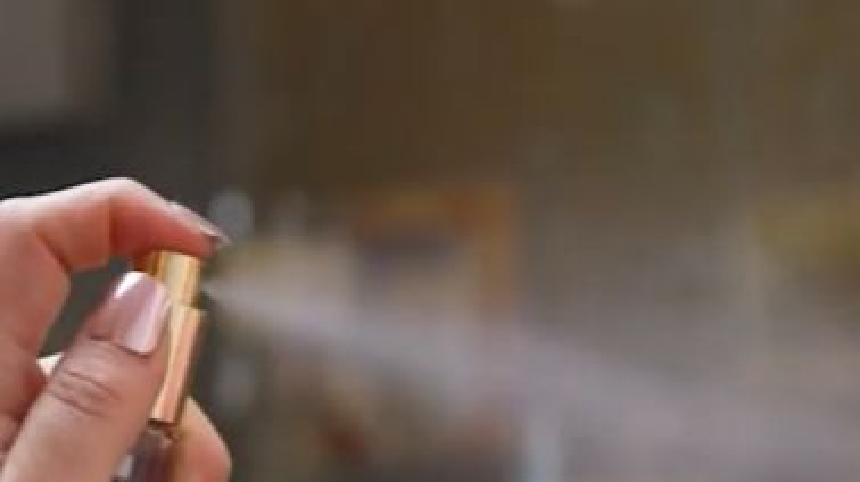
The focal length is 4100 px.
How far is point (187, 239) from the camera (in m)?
0.873
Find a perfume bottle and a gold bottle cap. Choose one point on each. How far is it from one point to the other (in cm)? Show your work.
Perfume bottle: pixel (162, 426), depth: about 88.6 cm
Gold bottle cap: pixel (178, 330), depth: about 86.9 cm
Difference across the image: about 2.0 cm
Depth difference = 88.6 - 86.9 = 1.7 cm
Total distance = sqrt(difference across the image^2 + depth difference^2) = sqrt(2.0^2 + 1.7^2) = 2.6 cm
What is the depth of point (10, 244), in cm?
87.8
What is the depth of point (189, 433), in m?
0.909
